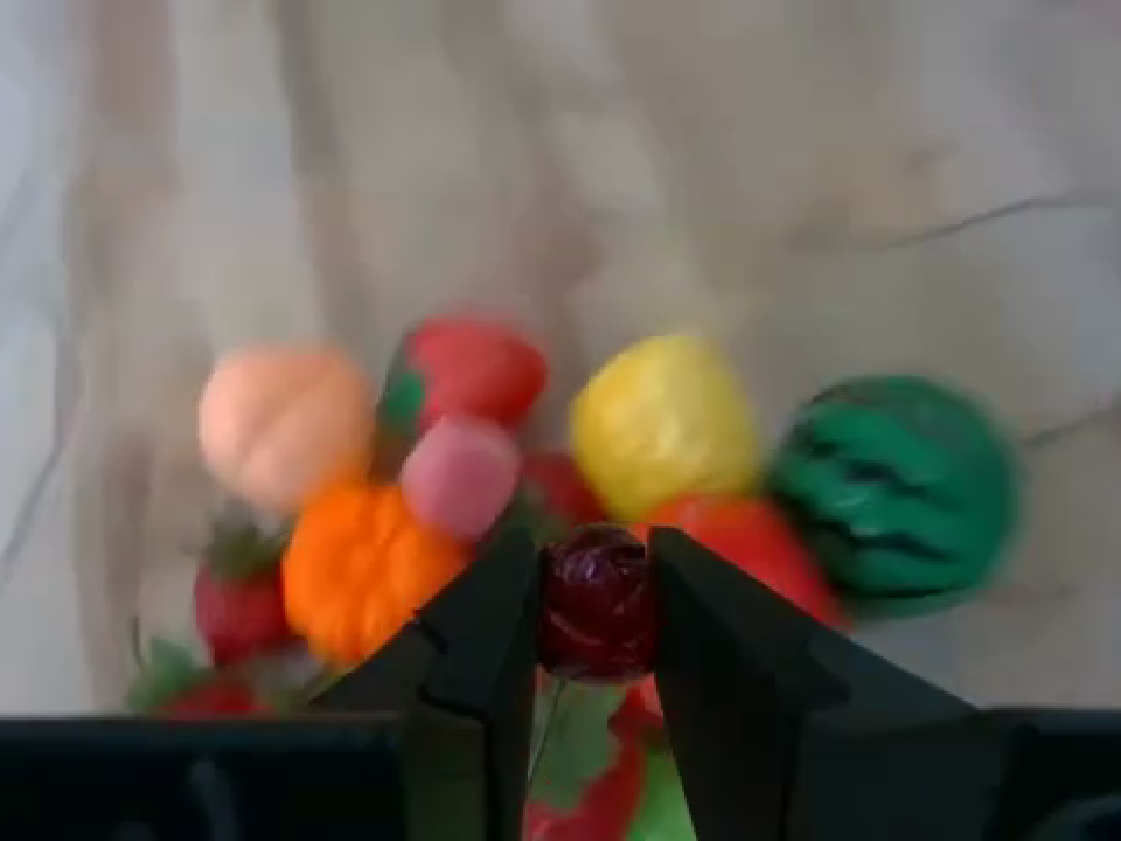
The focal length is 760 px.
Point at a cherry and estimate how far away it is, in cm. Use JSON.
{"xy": [599, 587], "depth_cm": 9.7}
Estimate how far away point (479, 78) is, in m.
0.312
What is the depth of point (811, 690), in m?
0.062
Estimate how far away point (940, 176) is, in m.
0.277
